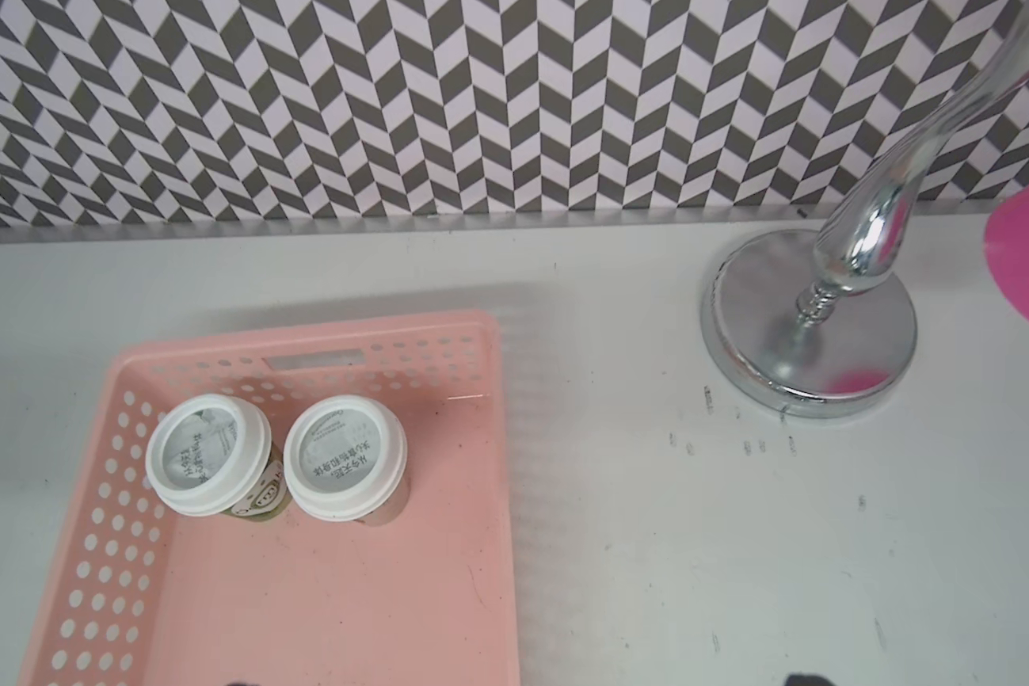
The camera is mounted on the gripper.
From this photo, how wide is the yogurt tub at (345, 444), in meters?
Around 0.071 meters, I'd say.
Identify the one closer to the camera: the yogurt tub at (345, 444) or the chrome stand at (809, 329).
The yogurt tub is nearer the lens.
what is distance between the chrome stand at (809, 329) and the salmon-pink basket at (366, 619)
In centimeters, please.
It's about 36.5 centimeters.
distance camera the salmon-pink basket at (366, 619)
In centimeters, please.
Roughly 34.1 centimeters.
